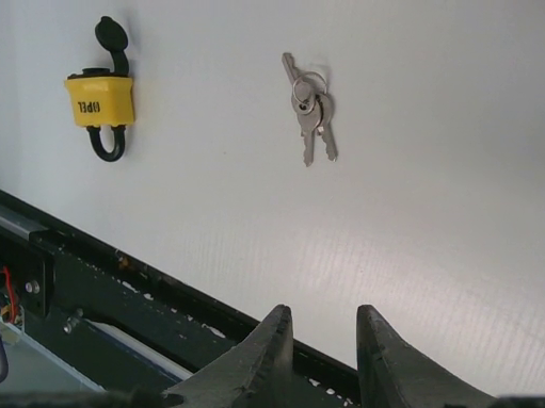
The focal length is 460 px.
Along where the gripper points, the separation between its tips and the padlock is 8.7 in.
With the gripper as reference, the padlock sits to the left.
The forward distance from the fingertips along the tool axis to the key at pixel column 325, row 101 is 6.3 in.
